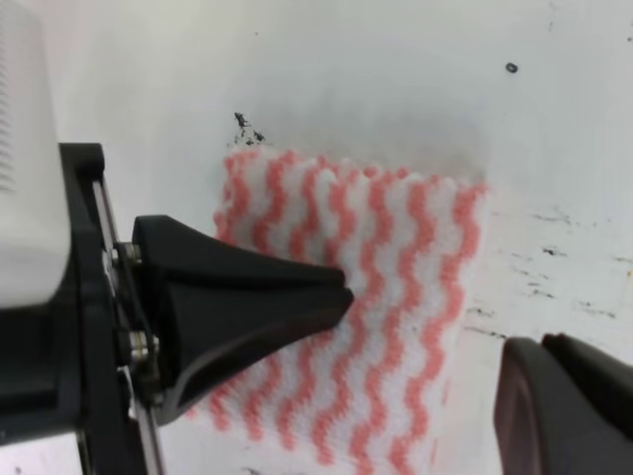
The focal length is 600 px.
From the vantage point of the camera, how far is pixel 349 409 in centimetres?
19.9

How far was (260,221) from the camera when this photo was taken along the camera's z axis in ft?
0.691

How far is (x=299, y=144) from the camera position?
0.231 metres

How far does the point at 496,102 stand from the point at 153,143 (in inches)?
5.38

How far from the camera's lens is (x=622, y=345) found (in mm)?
200

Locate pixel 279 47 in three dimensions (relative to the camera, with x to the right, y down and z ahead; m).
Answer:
(-0.010, -0.080, 0.233)

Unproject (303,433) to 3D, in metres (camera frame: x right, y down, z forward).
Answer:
(-0.001, 0.061, 0.206)

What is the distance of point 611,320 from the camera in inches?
7.90

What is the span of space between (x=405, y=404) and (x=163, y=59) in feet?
0.545

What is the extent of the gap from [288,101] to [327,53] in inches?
0.90

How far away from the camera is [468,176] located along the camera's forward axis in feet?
0.697

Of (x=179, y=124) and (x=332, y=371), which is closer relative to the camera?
(x=332, y=371)

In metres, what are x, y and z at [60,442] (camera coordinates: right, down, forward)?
(-0.110, 0.084, 0.272)

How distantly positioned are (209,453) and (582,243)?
0.163m

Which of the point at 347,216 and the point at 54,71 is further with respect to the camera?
the point at 54,71

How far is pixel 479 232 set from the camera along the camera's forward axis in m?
0.189

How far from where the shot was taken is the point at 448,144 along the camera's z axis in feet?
0.706

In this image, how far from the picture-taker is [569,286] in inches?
8.06

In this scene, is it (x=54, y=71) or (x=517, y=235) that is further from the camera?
(x=54, y=71)

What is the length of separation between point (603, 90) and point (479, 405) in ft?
0.375

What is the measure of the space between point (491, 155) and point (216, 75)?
0.112 m
